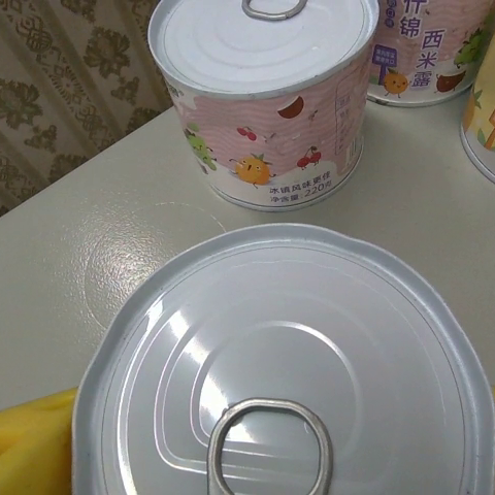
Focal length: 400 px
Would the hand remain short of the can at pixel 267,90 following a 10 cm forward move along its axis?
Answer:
no
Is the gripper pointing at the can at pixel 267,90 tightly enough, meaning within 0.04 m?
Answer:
no
